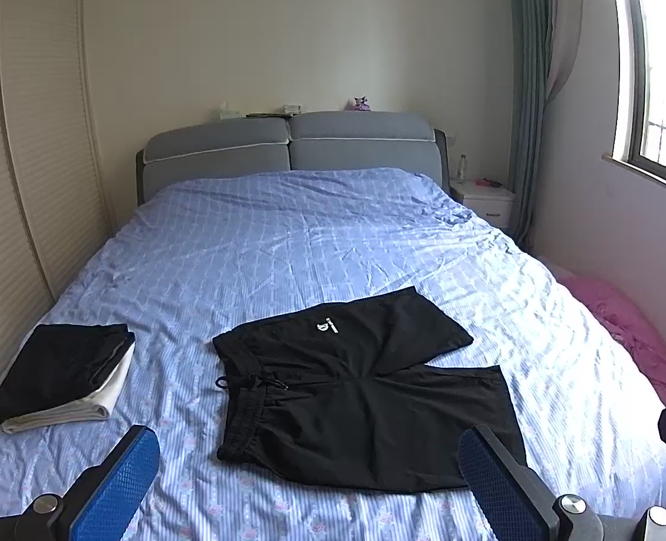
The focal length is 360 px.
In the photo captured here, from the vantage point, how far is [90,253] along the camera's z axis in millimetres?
2086

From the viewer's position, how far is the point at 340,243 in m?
1.267

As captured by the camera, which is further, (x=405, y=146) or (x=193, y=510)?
(x=405, y=146)

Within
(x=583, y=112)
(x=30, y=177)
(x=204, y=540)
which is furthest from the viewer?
(x=583, y=112)

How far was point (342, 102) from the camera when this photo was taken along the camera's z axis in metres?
2.287

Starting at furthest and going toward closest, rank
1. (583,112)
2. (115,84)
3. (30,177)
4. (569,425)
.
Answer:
(115,84) → (583,112) → (30,177) → (569,425)

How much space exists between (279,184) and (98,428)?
1.496 meters

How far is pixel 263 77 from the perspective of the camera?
7.041 feet

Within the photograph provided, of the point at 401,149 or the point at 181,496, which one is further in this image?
the point at 401,149

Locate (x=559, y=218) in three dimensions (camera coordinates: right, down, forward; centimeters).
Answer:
(148.3, -39.6, 203.7)

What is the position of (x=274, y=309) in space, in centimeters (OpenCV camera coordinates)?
(-14.7, 9.7, 89.7)

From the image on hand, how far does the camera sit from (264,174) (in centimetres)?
197.2

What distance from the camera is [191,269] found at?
3.673 feet

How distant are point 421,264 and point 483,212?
4.989 feet

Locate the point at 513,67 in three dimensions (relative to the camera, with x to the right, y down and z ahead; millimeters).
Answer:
(1368, -1591, 2192)

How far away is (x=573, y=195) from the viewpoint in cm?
187.4

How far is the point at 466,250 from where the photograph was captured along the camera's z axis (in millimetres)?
1246

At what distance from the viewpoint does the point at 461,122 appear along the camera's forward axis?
2406 millimetres

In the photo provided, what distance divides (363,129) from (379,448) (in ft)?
6.500

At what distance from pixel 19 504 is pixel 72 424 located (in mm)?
216

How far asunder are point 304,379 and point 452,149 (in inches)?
91.44

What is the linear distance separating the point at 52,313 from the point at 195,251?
22.36 inches

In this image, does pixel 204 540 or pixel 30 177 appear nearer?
pixel 204 540
